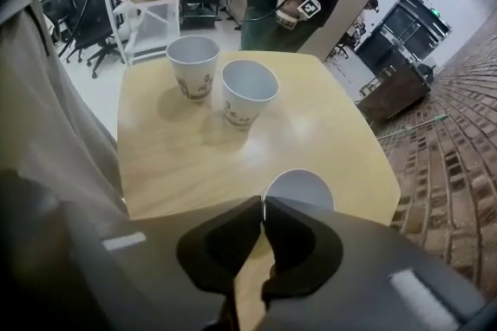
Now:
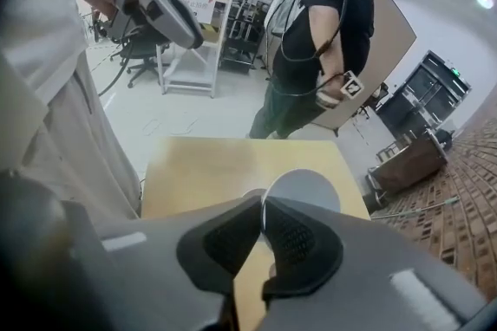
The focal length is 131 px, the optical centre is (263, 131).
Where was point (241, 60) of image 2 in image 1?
[204, 14]
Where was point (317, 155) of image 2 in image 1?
[300, 63]
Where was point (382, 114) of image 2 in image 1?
[360, 53]
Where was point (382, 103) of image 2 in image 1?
[360, 42]
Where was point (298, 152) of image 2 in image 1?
[280, 59]
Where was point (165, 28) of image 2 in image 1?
moved
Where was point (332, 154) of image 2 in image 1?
[315, 64]
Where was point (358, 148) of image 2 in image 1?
[341, 85]
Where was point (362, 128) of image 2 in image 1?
[343, 68]
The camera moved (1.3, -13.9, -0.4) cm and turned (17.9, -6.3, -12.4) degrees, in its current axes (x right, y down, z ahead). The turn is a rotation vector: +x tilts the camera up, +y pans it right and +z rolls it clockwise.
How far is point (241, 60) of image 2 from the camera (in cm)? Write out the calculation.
In image 1: (204, 14)
Lens distortion: too large to triangulate
Estimated depth ≈ 198.9 cm
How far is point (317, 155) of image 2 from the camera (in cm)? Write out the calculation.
In image 1: (300, 63)
Lens distortion: too large to triangulate
Estimated depth ≈ 41.8 cm
